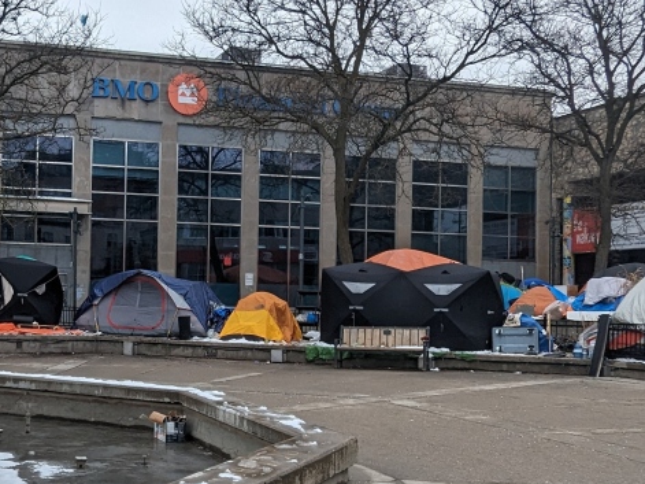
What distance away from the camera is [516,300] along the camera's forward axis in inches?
1064

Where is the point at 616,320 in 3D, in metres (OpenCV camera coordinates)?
(6.37, 1.69, 19.40)

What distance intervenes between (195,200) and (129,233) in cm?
313

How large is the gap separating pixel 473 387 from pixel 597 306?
1070 centimetres

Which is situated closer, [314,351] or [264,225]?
[314,351]

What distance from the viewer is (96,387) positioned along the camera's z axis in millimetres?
11254

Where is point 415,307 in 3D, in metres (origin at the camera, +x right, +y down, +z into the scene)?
(2.24, 1.58, 21.45)

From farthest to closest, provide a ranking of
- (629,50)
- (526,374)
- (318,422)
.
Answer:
(629,50) > (526,374) > (318,422)

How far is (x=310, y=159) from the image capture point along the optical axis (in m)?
37.9

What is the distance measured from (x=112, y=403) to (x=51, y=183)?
27.1 metres

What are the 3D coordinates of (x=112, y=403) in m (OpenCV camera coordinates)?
(-2.62, 2.02, 11.09)

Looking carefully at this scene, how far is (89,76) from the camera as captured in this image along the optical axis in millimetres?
34661

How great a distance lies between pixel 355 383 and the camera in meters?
15.8

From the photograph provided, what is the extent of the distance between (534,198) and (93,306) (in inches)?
989

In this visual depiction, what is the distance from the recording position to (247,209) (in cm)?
3879

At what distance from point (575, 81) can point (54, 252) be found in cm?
2125

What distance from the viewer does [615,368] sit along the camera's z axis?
17760 millimetres

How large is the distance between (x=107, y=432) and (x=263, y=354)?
9.96 m

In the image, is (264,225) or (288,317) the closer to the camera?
(288,317)

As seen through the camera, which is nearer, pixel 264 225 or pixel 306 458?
pixel 306 458

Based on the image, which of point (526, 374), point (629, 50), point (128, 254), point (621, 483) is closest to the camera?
point (621, 483)

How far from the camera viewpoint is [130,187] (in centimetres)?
3746

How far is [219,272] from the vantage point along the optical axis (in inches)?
1513
